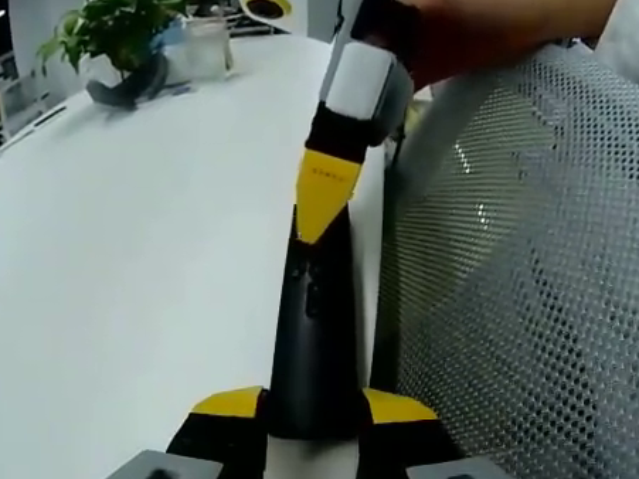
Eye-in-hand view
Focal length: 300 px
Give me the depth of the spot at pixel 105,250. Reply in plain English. Somewhere near 18.5 centimeters.
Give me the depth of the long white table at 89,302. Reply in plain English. Somewhere near 15.2 centimeters.
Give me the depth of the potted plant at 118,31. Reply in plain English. Somewhere near 38.5 centimeters.
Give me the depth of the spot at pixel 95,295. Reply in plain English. Somewhere near 15.6 centimeters.
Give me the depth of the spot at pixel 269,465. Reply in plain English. Somewhere near 9.8 centimeters.
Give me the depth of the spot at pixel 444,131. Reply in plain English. Somewhere near 19.0 centimeters.
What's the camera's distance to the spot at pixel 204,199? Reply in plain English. Estimated at 22.7 centimeters.
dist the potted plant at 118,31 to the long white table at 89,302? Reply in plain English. That's roughly 56.8 centimeters.
